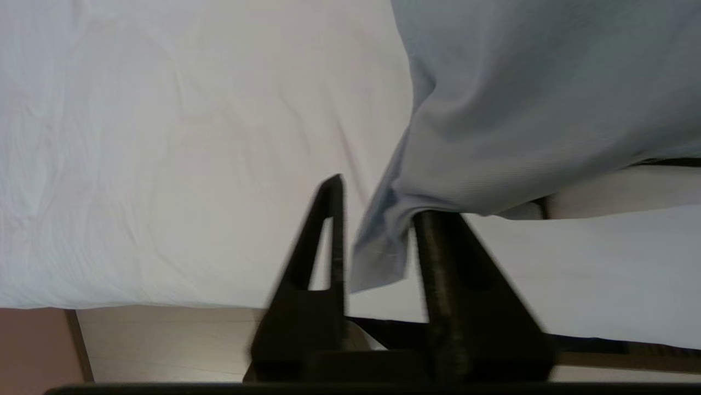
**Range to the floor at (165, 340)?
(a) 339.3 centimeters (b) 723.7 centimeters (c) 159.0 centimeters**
c

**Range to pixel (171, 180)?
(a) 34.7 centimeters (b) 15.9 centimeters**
a

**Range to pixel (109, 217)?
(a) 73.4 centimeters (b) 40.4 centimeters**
b

